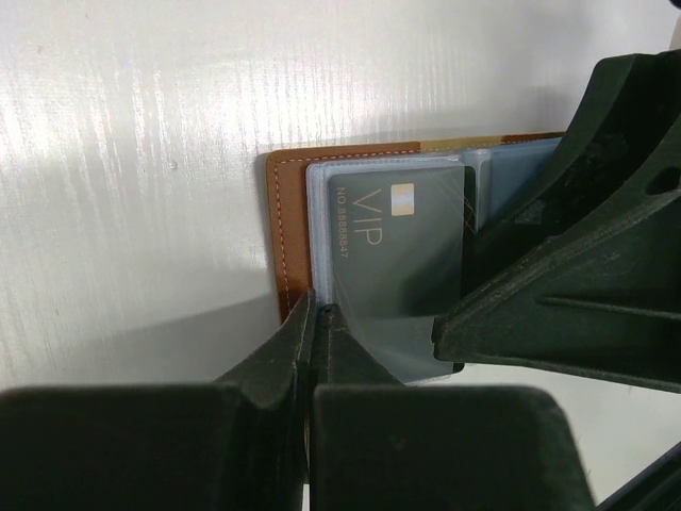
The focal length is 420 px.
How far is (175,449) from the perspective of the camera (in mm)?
31

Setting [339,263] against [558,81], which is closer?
[339,263]

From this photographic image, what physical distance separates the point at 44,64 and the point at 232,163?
5.3cm

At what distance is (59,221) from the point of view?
0.11 meters

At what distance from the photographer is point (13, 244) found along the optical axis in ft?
0.36

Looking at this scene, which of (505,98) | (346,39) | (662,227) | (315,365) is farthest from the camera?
(505,98)

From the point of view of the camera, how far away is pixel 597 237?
0.12m

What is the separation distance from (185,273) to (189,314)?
14mm

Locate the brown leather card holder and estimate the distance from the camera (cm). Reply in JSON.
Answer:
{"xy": [279, 228], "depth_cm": 14.2}

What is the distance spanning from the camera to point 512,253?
159 mm

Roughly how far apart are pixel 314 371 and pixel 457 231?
9.3cm

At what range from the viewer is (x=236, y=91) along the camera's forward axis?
130 mm

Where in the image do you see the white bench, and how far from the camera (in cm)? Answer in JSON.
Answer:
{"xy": [139, 160], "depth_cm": 12.0}

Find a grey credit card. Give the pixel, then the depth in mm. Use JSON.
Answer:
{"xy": [399, 257], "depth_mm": 153}

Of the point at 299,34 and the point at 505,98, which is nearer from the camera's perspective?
the point at 299,34

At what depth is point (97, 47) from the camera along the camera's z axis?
111 millimetres

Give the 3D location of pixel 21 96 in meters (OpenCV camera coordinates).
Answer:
(-0.082, -0.042, 0.104)

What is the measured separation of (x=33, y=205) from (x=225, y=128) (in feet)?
0.19

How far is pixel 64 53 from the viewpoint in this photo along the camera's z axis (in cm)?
10.7

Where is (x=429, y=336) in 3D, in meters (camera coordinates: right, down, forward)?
(0.034, 0.030, 0.165)
